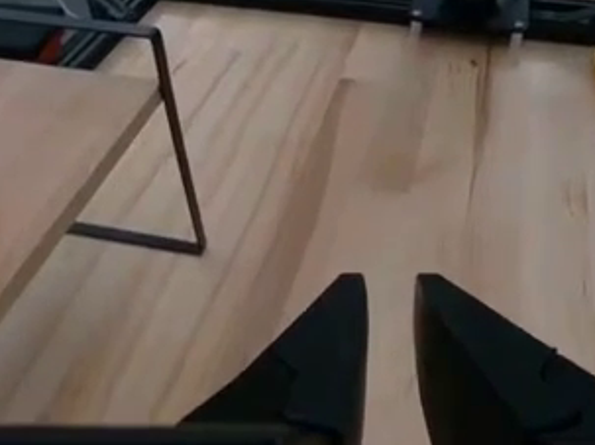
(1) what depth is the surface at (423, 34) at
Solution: 27.0 inches
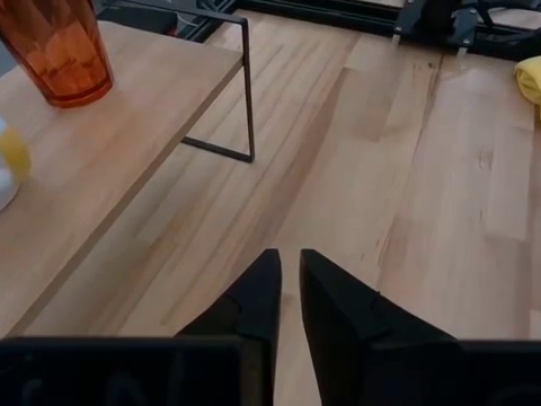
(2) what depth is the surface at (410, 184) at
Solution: 17.5 inches
